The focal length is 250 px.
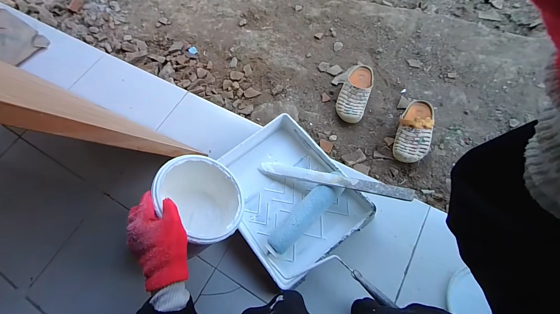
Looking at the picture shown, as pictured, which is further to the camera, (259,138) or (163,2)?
(163,2)

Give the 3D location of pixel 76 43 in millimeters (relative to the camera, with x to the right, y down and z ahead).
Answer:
(-791, -440, 990)

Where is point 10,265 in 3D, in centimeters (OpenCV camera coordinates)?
(-72.6, 29.3, 68.7)

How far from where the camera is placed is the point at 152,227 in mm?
394

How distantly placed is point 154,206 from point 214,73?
76.3 centimetres

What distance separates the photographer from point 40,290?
66.0 centimetres

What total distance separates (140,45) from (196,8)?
1.025ft

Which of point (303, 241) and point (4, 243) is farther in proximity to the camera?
point (4, 243)

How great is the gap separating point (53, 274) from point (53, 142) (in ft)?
1.39

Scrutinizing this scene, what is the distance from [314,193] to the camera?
1.973 feet

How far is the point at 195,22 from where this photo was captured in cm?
116.6

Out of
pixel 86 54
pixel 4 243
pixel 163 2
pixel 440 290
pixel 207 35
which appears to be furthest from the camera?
pixel 163 2

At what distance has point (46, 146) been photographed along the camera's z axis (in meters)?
0.84

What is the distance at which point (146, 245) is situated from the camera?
387 millimetres

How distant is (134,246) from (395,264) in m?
0.56

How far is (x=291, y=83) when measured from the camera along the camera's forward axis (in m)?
0.99

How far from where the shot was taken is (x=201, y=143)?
0.79 meters

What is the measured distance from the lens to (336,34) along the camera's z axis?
1060mm

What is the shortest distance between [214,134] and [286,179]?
0.28 meters

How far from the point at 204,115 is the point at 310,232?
499 mm

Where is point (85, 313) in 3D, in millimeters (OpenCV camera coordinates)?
(-540, 435, 707)

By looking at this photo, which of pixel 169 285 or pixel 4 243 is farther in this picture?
pixel 4 243

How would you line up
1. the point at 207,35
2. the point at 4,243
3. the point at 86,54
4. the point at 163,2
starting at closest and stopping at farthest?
1. the point at 4,243
2. the point at 86,54
3. the point at 207,35
4. the point at 163,2
